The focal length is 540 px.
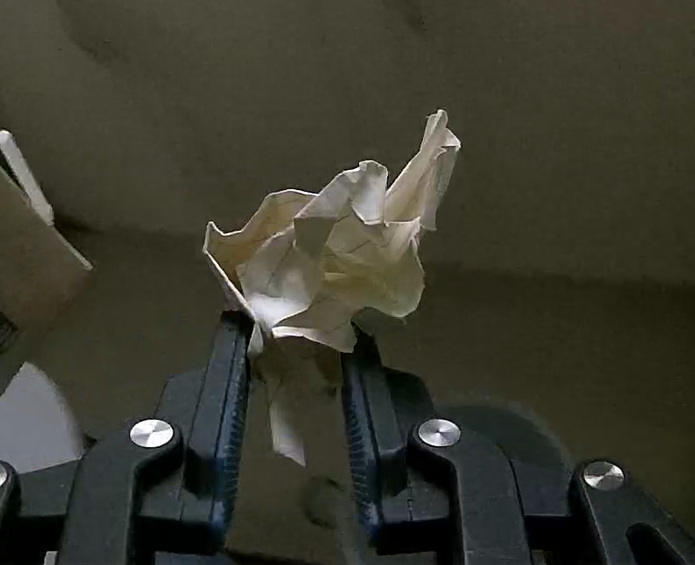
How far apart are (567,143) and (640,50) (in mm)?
150

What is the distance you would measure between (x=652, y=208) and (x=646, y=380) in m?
0.268

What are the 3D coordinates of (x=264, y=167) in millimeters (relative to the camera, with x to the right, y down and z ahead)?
(-121, -167, 772)

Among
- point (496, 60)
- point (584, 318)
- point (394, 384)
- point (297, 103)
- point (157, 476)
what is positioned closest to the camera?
point (157, 476)

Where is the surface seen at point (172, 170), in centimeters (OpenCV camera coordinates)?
(-29.1, -18.4, 86.0)

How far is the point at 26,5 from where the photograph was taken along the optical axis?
592 millimetres

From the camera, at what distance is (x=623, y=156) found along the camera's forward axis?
54.9cm

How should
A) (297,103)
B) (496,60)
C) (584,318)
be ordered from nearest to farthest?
(496,60), (297,103), (584,318)

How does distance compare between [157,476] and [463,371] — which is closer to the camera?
[157,476]

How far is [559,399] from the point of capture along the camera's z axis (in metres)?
0.750

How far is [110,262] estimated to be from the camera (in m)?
1.122

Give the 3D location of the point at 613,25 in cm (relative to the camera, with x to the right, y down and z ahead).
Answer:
(25.2, -22.2, 41.4)

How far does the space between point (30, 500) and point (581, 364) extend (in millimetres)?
809

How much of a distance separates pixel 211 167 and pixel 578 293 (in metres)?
0.615

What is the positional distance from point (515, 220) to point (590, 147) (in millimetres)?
174

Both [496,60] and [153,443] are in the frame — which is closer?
[153,443]

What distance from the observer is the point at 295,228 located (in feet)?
0.353

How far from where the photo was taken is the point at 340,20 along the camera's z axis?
1.659 feet

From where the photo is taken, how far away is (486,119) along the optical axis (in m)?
0.568

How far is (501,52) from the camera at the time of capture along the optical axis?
48.5cm

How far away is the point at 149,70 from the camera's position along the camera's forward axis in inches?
25.83

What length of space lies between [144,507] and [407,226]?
0.072 metres
